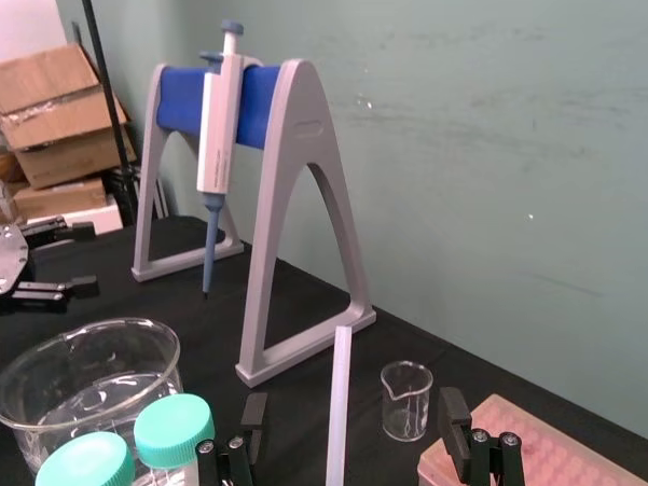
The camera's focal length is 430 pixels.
Is it the case that point x=369, y=153 lies farther from the camera than point x=607, y=79? Reply YES or NO. -> YES
Is it the case that point x=382, y=280 lies farther from the camera than point x=47, y=35? Reply YES or NO. -> NO
Is it the case that point x=129, y=85 lies farther from the camera than point x=3, y=44? Reply YES or NO. -> NO
camera to point x=61, y=19 distance pls
Report lengths in cm. A rough figure will do. -> 216
distance point x=129, y=85 and point x=3, y=44
Report lengths in cm. A rough figure will do. -> 92
